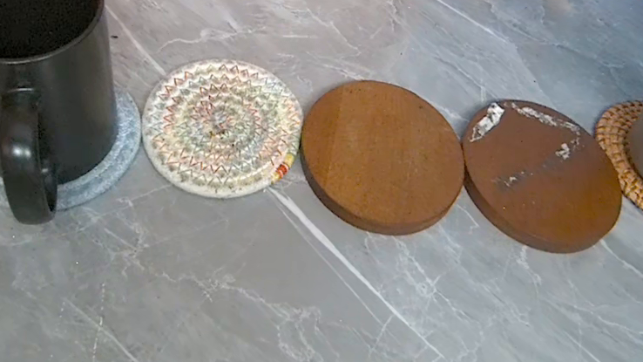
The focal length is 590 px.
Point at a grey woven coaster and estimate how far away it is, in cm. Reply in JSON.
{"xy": [118, 157], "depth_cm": 35.6}
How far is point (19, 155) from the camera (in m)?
0.262
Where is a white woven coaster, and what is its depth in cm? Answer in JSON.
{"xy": [220, 129], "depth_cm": 37.9}
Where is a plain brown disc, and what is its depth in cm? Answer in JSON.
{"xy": [382, 157], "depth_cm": 37.9}
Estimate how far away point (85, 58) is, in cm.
28.8
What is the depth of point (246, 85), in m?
0.404
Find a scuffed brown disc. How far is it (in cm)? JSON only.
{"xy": [540, 177], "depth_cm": 38.8}
